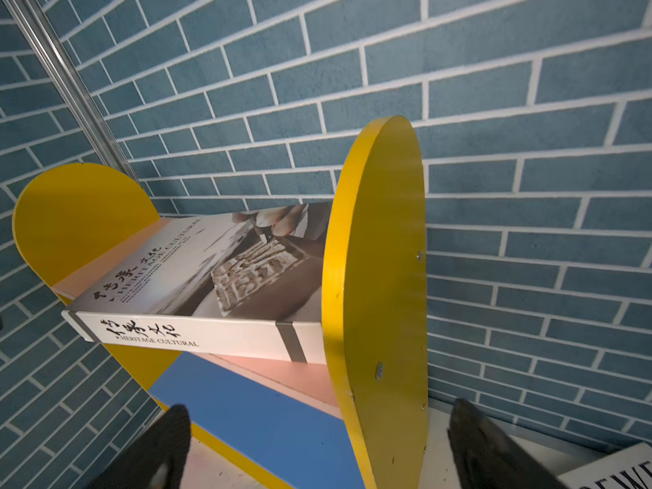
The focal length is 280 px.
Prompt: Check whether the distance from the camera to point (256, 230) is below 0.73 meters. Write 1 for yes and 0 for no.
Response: 1

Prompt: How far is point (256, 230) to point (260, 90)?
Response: approx. 0.201 meters

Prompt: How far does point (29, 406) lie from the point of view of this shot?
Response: approx. 0.495 meters

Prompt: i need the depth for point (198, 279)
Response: approx. 0.250 meters

